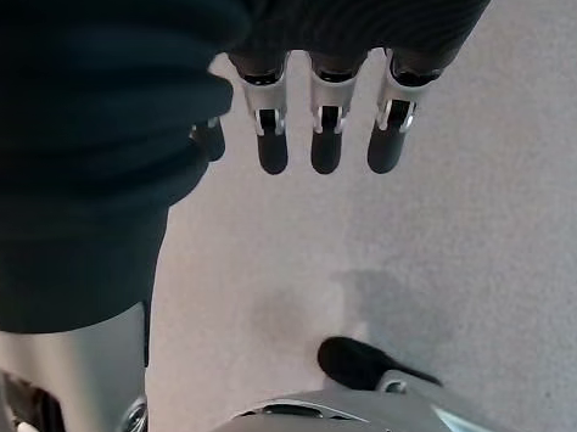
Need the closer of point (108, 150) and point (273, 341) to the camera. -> Point (108, 150).
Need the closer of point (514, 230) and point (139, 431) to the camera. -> Point (139, 431).
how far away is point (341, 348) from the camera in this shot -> 58.5 cm.
